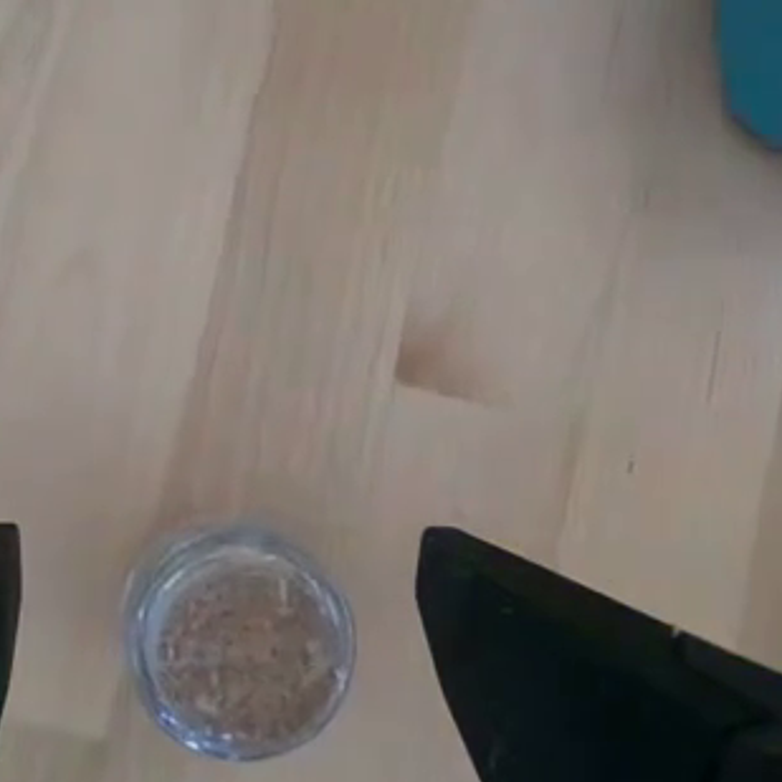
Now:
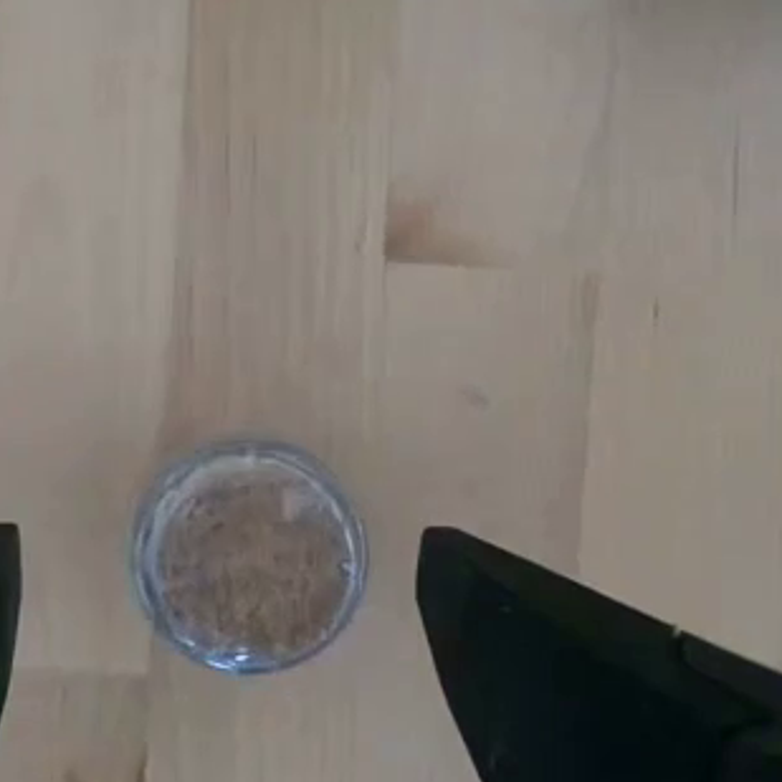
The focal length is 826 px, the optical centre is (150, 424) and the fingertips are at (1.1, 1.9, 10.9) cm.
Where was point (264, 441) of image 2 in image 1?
[265, 533]
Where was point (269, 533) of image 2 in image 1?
[270, 628]
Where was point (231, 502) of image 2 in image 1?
[239, 593]
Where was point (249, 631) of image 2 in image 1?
[236, 719]
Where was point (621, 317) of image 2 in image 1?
[599, 467]
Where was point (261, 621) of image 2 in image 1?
[250, 711]
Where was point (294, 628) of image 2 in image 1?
[279, 723]
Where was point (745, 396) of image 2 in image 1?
[699, 555]
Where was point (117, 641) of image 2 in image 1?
[80, 699]
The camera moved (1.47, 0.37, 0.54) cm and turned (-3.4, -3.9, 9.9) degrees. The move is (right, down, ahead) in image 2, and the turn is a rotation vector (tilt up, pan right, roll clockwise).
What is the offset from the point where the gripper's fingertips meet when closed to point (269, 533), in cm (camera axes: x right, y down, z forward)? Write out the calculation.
In image 1: (270, 628)
Lens distortion: small
Corrected for the turn = (270, 628) rotated by (3.4, 3.9, -9.9) degrees = (355, 551)
Shift in x = 355 - 269 = 86 px
Pixels from centre = 355 - 150 = 205 px
Depth = (focal length × move right - pixels from centre × move ahead) / shift = (826 × 1.47 - 205 × 0.54) / 86 = (1214.22 - 110.7) / 86 = 1103.52 / 86 = 12.8 cm
Right of the camera = (x - centre x) × depth / focal length = (269 - 150) × 12.8 / 826 = 1.8 cm
Down from the camera = (y - centre y) × depth / focal length = (533 - 424) × 12.8 / 826 = 1.7 cm
Offset = (right, down, depth) - fingertips = (1.8, 1.7, 12.8) - (1.1, 1.9, 10.9) = (0.7, -0.2, 1.9) cm
Between the fingers? no
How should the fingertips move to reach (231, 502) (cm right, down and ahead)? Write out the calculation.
In image 1: (239, 593)
Lens distortion: small
Corrected for the turn = (239, 593) rotated by (3.4, 3.9, -9.9) degrees = (319, 522)
Shift in x = 319 - 231 = 88 px
Pixels from centre = 319 - 150 = 169 px
Depth = (focal length × move right - pixels from centre × move ahead) / shift = (826 × 1.47 - 169 × 0.54) / 88 = (1214.22 - 91.26) / 88 = 1122.96 / 88 = 12.8 cm
Right of the camera = (x - centre x) × depth / focal length = (231 - 150) × 12.8 / 826 = 1.3 cm
Down from the camera = (y - centre y) × depth / focal length = (502 - 424) × 12.8 / 826 = 1.2 cm
Offset = (right, down, depth) - fingertips = (1.3, 1.2, 12.8) - (1.1, 1.9, 10.9) = (0.2, -0.7, 1.9) cm
Between the fingers? no
